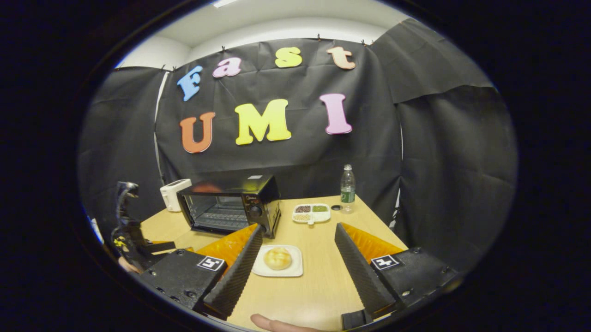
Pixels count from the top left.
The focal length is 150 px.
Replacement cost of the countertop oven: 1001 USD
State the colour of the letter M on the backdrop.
Yellow
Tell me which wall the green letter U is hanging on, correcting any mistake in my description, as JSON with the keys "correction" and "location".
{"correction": "The letter U is orange-red, not green.", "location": "on the black cloth backdrop behind the table"}
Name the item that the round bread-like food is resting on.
A white plate
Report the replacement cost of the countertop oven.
The replacement cost of the countertop oven is 1001 USD.
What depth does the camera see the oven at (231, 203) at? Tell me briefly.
It's roughly 63.1 centimetres from the lens.
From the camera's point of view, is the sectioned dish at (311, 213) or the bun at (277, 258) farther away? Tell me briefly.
The sectioned dish sits farther back.
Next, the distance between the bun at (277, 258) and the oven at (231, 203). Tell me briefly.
43.6 centimetres or so.
